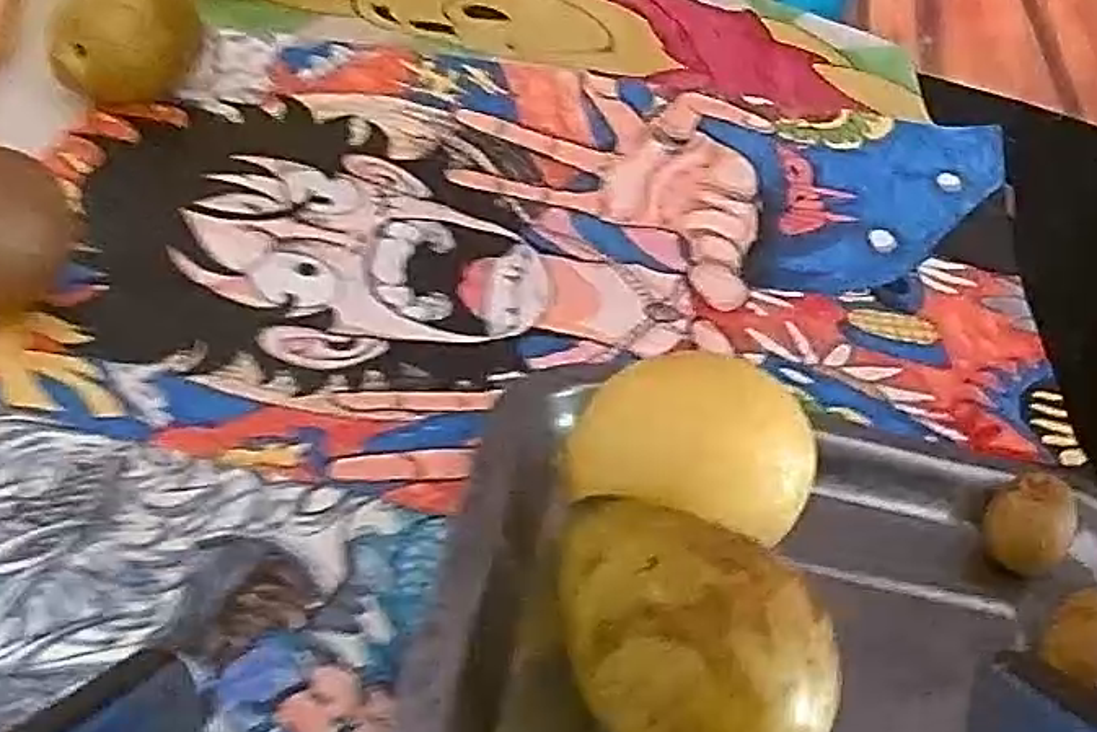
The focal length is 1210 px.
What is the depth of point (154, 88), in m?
0.431
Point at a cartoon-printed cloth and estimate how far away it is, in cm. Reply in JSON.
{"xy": [313, 201], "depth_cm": 40.8}
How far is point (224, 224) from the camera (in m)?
0.382
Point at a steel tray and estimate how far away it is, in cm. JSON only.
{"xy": [897, 592], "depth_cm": 31.4}
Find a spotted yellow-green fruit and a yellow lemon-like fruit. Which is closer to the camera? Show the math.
Spotted yellow-green fruit: at (698, 651), depth ~ 22.4 cm
Yellow lemon-like fruit: at (690, 444), depth ~ 27.6 cm
Comparison: 22.4 < 27.6
Closer to the camera: spotted yellow-green fruit
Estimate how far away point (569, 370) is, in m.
0.346
